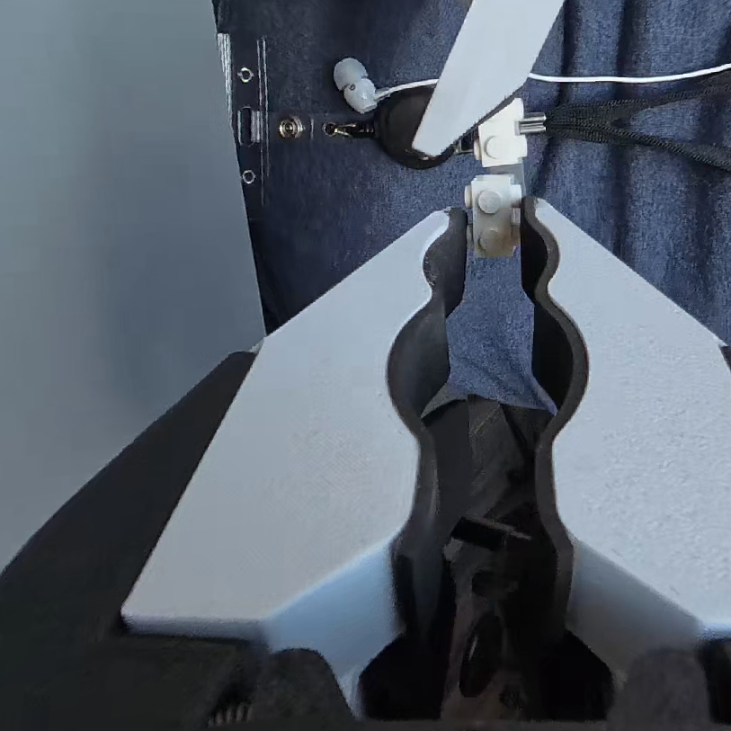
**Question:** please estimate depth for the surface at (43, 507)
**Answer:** About 23.8 cm

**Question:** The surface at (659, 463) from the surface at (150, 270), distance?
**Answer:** About 20.2 cm

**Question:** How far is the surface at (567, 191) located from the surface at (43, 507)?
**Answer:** About 21.5 cm

